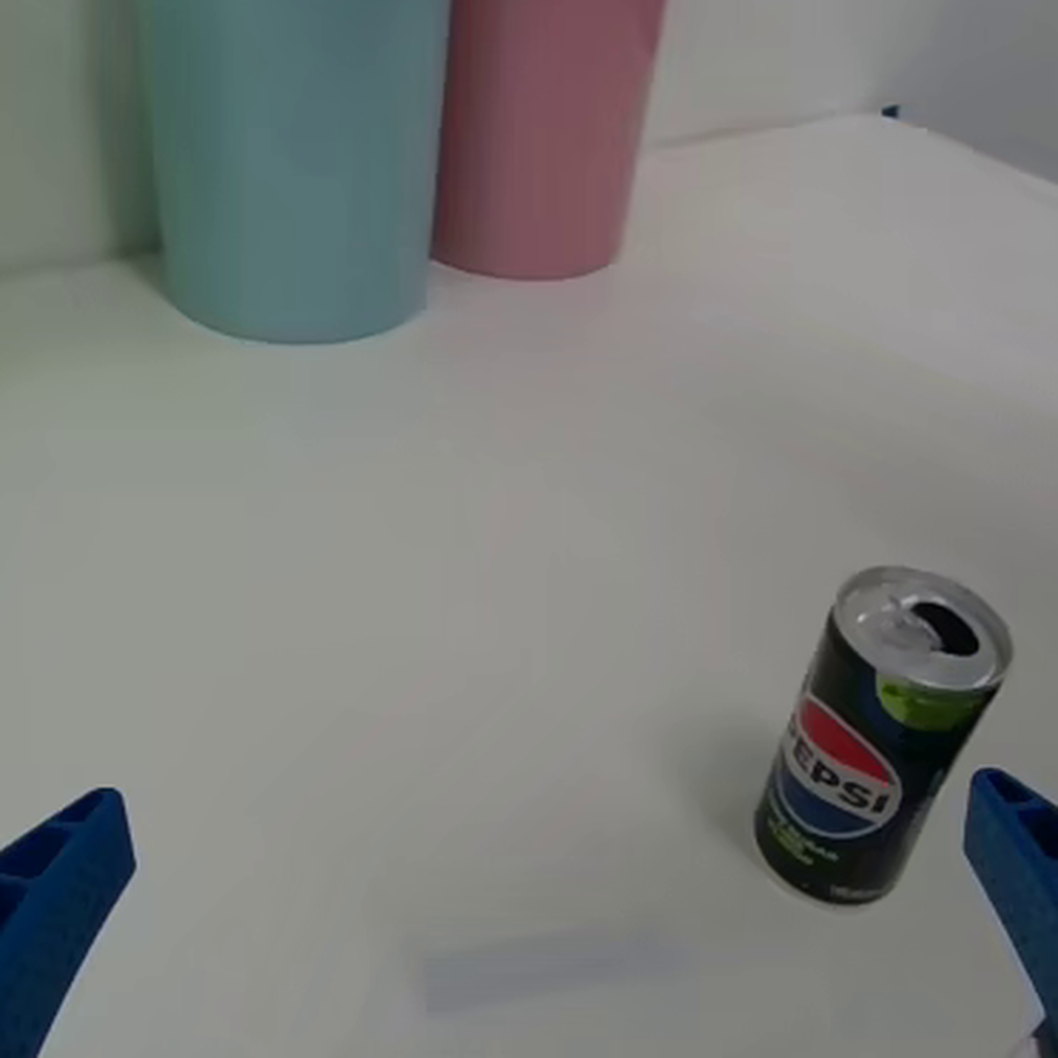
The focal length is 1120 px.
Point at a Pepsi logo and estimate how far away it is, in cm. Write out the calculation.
Location: (831, 780)
Edges: (786, 736), (876, 827)
Size in pixels = sqrt((876 - 786)^2 + (827 - 736)^2) = 128 px
True size ≈ 3.7 cm
Distance = focal length * true size / size in pixels = 1120 * 3.7 / 128 = 32.4 cm
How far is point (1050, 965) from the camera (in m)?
0.121
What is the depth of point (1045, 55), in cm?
128.9
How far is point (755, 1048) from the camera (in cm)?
31.9
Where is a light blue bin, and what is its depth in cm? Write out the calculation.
Location: (294, 41)
Edges: (147, 77), (438, 106)
Size in pixels = sqrt((438 - 147)^2 + (106 - 77)^2) = 292 px
True size ≈ 14.5 cm
Distance = focal length * true size / size in pixels = 1120 * 14.5 / 292 = 55.6 cm
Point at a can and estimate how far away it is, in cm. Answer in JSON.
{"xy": [891, 684], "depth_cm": 30.8}
